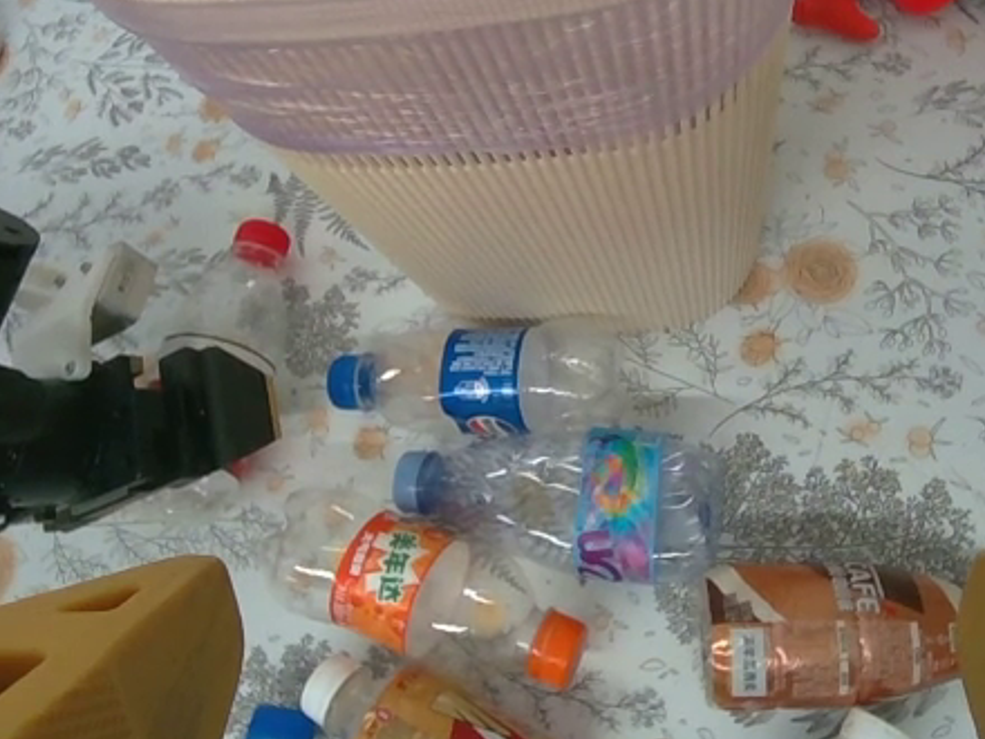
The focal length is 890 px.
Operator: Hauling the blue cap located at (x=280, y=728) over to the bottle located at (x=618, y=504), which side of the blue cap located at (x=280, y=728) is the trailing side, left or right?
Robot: left
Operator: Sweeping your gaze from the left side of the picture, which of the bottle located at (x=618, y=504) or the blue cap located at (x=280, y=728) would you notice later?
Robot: the bottle
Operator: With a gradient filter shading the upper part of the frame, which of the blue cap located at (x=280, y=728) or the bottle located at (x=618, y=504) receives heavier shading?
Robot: the bottle
